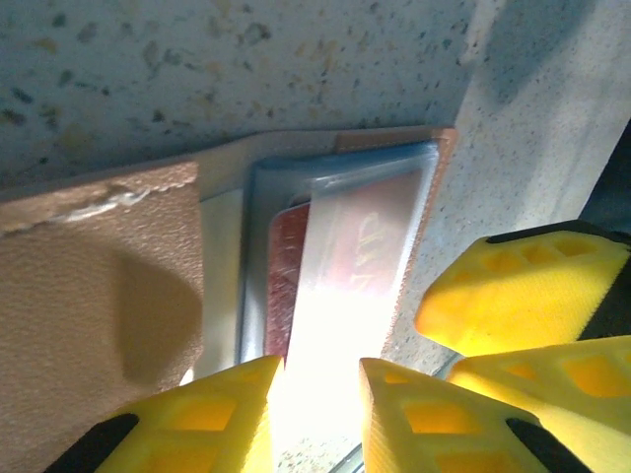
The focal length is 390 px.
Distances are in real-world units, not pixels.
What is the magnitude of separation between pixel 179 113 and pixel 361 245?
0.194 ft

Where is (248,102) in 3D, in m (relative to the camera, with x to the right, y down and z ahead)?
(-0.013, -0.027, 0.076)

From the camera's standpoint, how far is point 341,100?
0.311ft

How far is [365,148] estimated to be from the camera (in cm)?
10.6

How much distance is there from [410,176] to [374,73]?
0.098 feet

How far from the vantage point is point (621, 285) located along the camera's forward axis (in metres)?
0.116

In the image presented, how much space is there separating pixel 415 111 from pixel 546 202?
0.865ft

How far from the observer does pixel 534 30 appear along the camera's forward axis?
0.510 feet

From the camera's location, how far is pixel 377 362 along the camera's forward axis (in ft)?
0.276

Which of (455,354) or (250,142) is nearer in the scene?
(250,142)

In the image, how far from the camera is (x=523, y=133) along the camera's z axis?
0.202 metres

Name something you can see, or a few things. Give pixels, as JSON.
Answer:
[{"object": "clear sleeve", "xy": [344, 265]}]

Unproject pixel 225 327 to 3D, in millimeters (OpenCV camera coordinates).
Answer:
(-23, 23, 98)

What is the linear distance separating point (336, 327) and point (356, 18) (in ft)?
0.281

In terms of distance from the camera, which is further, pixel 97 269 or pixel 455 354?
pixel 455 354

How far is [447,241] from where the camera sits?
193 millimetres

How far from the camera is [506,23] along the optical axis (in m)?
0.136

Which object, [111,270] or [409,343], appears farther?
[409,343]
